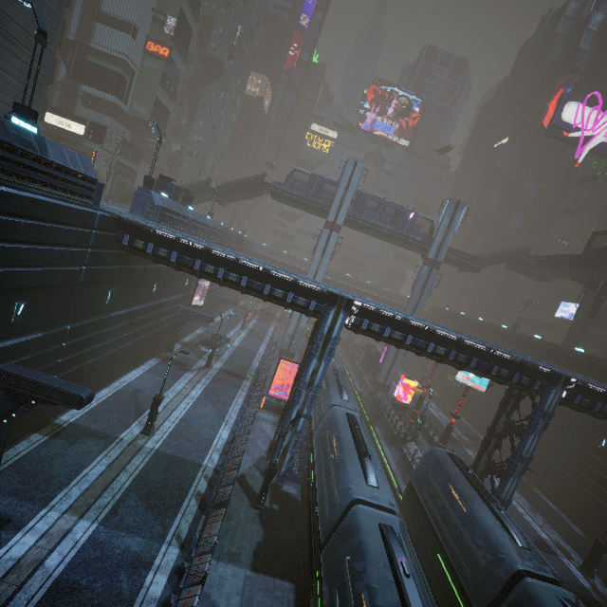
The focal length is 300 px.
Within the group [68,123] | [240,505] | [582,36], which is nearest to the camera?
[240,505]

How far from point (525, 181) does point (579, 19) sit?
46.1m

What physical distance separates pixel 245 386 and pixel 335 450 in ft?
49.8

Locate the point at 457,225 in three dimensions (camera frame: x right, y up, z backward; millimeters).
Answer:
(20090, 10200, -39562)

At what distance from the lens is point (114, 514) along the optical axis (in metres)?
13.2

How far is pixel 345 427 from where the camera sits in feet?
66.4

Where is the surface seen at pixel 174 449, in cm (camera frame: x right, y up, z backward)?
(-772, -869, -1811)

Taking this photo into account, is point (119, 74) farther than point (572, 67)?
No

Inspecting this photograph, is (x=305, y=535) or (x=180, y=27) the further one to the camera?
(x=180, y=27)

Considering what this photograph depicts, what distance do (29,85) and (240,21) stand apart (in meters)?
52.5

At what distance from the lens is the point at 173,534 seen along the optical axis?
13.2m

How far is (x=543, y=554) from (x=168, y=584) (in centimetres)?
2417

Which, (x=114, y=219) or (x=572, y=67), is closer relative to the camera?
(x=114, y=219)

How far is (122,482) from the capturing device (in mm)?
14805

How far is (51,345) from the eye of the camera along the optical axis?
14922 millimetres

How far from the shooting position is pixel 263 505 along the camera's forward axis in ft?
52.3

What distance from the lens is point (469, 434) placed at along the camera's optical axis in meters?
37.8

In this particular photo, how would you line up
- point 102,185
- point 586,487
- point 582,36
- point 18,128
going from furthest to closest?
point 582,36 → point 586,487 → point 102,185 → point 18,128

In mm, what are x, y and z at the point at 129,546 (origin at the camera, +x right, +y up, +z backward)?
(-6962, -9731, -12141)

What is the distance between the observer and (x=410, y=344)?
1755cm

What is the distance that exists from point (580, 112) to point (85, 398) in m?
73.2

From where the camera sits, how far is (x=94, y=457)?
15602 mm

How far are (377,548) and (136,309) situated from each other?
20047 mm
